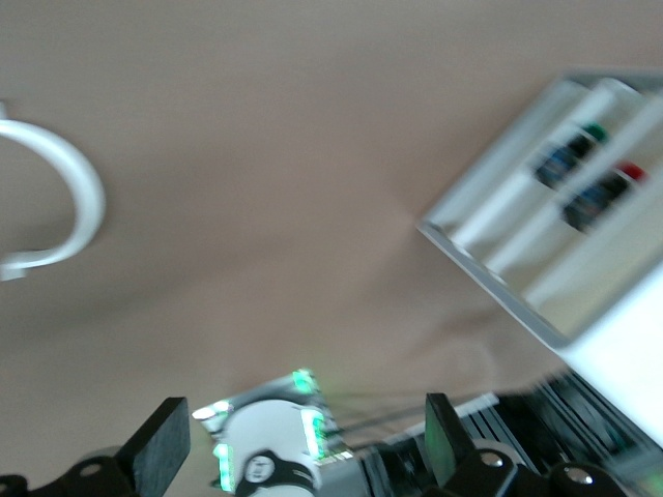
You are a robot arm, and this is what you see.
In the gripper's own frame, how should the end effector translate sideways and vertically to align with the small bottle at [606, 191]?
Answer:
Right: 28.9 cm, then up: 10.4 cm.
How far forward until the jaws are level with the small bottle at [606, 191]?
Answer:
25.5 cm.
